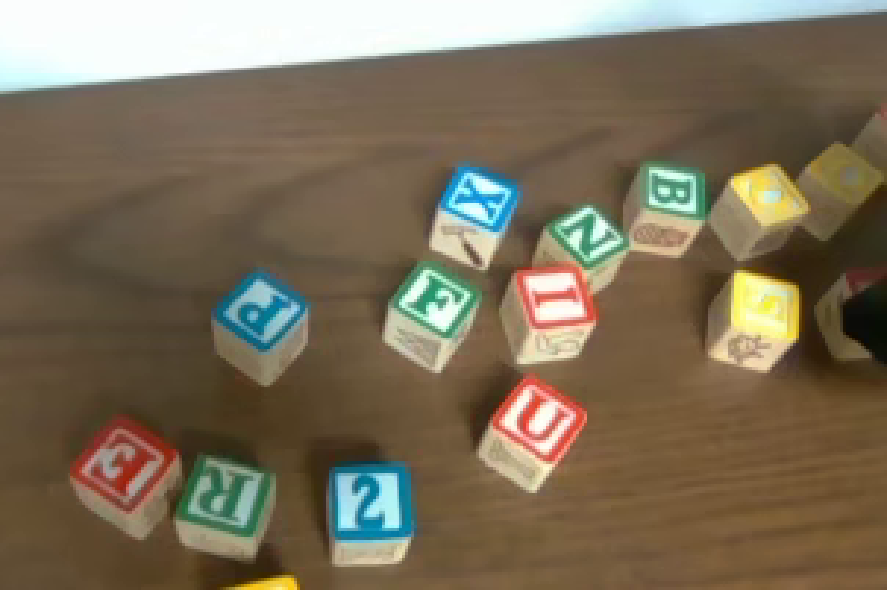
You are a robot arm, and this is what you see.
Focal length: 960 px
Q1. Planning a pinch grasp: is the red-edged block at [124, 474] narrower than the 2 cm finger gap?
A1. no

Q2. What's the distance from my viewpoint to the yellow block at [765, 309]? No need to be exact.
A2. 41 cm

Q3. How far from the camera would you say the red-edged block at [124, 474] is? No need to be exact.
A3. 35 cm

